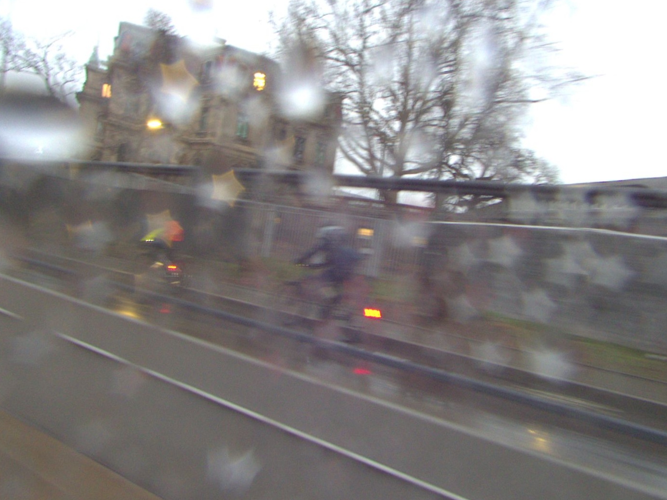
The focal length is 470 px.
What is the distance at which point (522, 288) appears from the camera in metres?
10.5

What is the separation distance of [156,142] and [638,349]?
40725 millimetres

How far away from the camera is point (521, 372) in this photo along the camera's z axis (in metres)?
6.75

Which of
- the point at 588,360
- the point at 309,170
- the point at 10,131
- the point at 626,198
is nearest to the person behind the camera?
the point at 588,360

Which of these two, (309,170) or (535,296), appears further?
(309,170)

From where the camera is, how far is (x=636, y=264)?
8.95 metres

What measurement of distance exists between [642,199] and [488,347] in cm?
3132

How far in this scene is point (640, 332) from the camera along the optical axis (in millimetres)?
8797

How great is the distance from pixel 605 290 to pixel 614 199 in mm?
29880

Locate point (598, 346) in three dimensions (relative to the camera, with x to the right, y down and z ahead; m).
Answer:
(4.92, 1.74, 8.73)

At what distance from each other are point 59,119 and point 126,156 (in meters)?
7.18

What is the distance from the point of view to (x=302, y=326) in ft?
25.3

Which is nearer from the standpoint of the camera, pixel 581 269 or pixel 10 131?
pixel 581 269

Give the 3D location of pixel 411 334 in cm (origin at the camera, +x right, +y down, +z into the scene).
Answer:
(141, 147, 849)

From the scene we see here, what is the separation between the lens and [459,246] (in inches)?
395

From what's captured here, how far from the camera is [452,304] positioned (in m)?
9.67

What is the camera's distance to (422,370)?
373 inches

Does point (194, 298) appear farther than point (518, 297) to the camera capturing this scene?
No

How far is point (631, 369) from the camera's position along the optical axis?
25.6 ft

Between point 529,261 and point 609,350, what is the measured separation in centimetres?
246

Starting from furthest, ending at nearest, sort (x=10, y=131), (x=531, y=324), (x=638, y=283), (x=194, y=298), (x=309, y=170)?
(x=309, y=170) > (x=10, y=131) > (x=531, y=324) > (x=638, y=283) > (x=194, y=298)

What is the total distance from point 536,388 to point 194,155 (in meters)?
49.7

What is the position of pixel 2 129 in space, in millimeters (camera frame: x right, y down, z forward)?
(-14391, -5033, 20804)
